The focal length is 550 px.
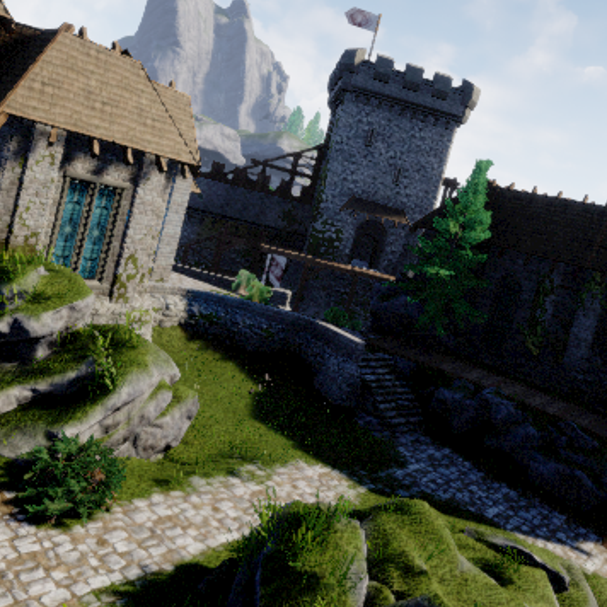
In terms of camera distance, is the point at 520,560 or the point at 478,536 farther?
the point at 478,536

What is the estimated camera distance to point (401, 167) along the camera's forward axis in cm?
4426

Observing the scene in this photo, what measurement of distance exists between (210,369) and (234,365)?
1.17 m

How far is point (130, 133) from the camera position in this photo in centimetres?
1879

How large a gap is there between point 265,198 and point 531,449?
105 feet

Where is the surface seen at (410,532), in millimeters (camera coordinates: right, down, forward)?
(2469, 5108, 12967)

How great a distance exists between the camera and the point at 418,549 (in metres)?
12.5

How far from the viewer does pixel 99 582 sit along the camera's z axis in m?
9.80

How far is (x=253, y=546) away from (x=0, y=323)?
25.3ft

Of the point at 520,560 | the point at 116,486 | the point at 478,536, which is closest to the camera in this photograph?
the point at 116,486

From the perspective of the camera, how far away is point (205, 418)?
60.5ft

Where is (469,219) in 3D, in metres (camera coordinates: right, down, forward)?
(8.04, -4.13, 25.47)

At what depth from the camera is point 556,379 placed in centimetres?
2577

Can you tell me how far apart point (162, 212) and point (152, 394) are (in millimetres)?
8995

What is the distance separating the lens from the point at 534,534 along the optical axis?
16059mm

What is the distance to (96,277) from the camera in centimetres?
2002

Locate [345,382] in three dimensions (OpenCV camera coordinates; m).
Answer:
(1.74, 3.04, 22.26)

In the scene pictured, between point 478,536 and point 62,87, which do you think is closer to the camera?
point 478,536

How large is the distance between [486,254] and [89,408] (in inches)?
766

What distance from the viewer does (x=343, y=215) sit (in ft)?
147

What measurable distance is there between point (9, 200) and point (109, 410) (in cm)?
817

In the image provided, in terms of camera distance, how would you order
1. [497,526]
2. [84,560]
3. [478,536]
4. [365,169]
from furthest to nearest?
[365,169]
[497,526]
[478,536]
[84,560]

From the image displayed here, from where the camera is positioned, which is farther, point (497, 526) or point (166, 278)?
point (166, 278)
